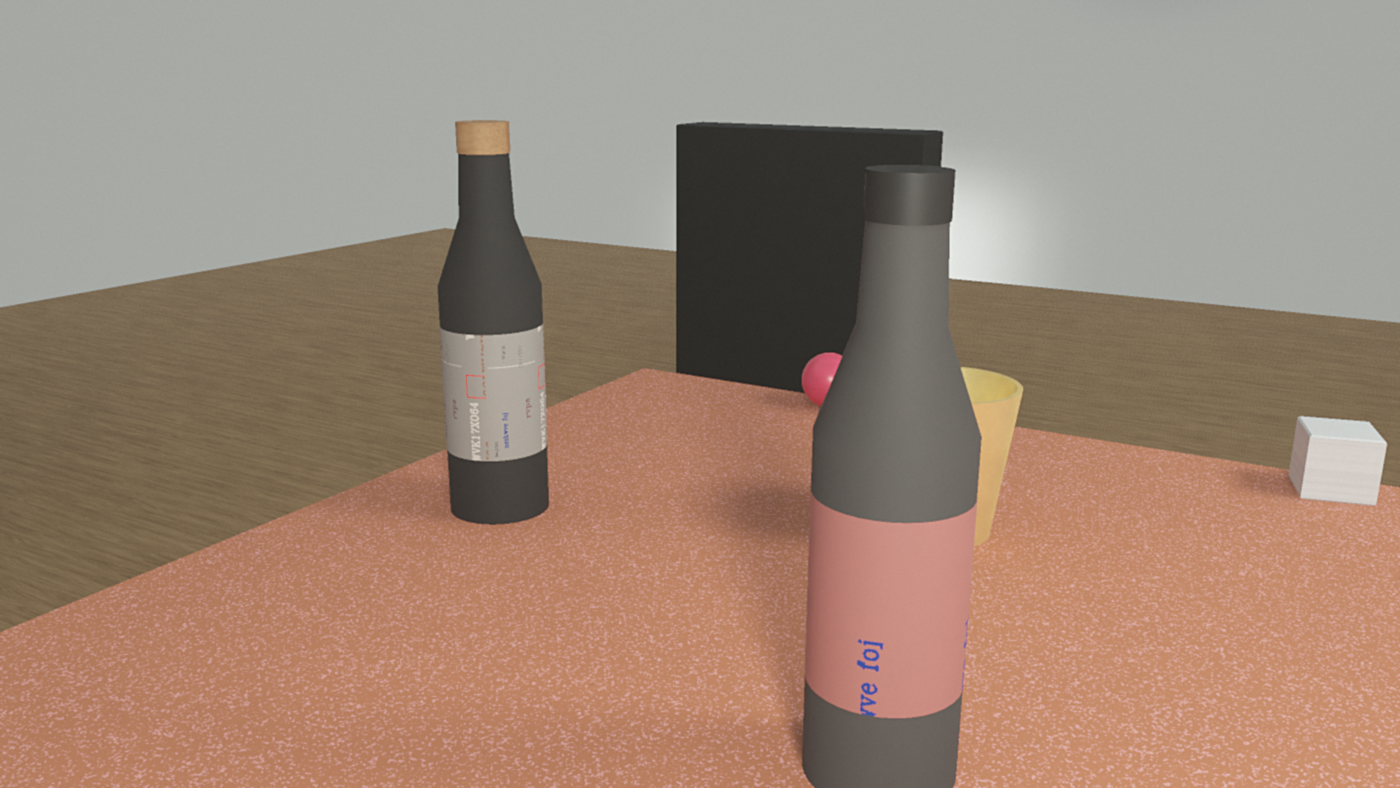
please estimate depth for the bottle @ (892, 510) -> 0.396 m
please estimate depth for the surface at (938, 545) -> 0.402 m
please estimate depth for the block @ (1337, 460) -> 0.723 m
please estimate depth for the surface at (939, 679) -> 0.418 m
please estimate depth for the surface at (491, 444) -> 0.676 m
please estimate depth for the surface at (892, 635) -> 0.409 m
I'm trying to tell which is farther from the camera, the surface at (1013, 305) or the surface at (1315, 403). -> The surface at (1013, 305)
